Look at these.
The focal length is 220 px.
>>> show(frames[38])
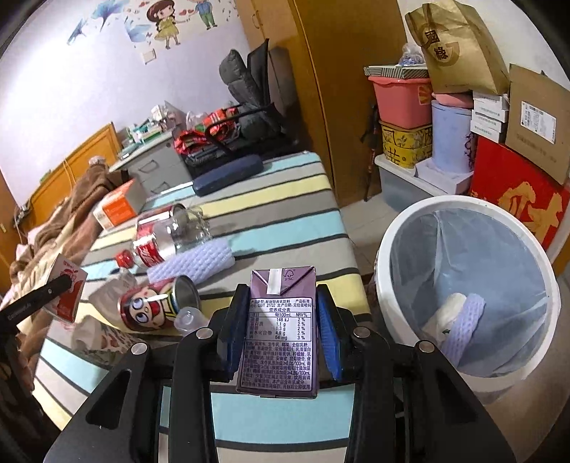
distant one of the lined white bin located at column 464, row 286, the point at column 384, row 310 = the lined white bin located at column 464, row 286
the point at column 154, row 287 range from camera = 186 mm
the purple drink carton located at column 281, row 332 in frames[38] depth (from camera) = 93 mm
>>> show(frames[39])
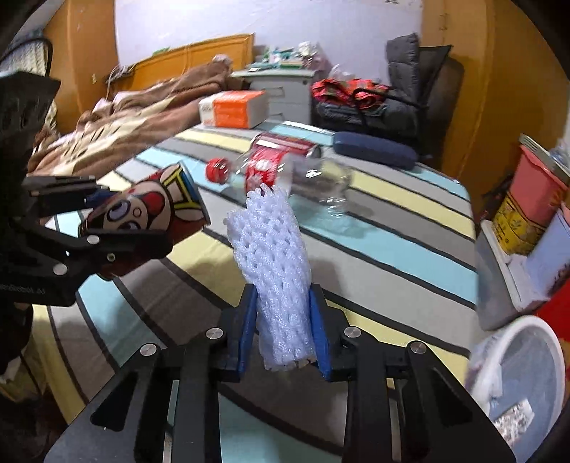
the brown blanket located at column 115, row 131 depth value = 609 mm
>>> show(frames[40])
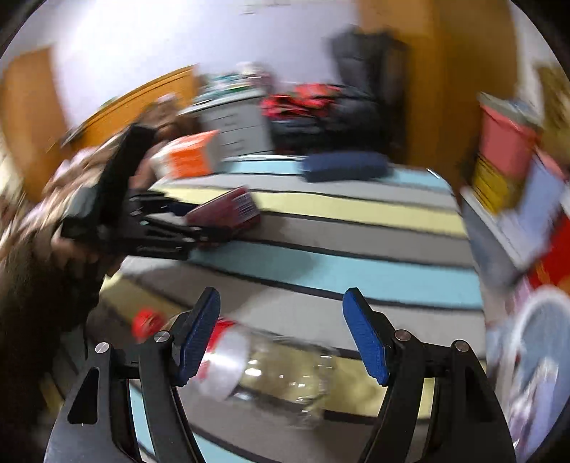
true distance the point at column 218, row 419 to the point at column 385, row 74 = 1060 mm
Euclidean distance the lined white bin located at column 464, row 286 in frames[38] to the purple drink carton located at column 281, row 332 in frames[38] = 325 mm
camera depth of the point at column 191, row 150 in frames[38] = 812 mm
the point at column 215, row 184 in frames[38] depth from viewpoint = 406 mm
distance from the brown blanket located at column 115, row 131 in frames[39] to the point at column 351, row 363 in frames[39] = 974 mm
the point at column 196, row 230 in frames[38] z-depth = 266 mm
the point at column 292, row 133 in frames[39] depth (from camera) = 402 mm
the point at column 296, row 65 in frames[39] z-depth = 916 mm
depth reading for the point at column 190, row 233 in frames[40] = 204 mm
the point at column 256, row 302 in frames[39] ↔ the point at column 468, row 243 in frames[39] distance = 264 mm
